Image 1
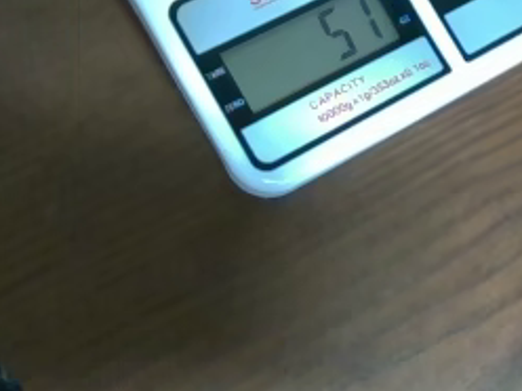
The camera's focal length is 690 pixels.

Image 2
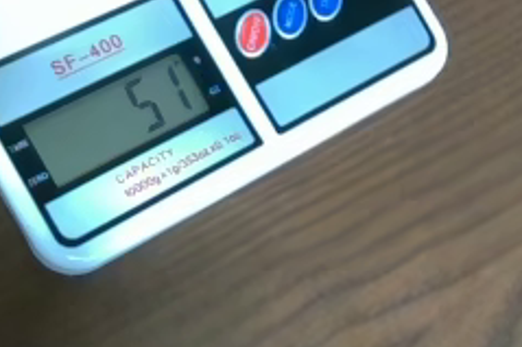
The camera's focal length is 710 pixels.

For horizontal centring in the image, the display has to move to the right.
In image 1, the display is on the right.
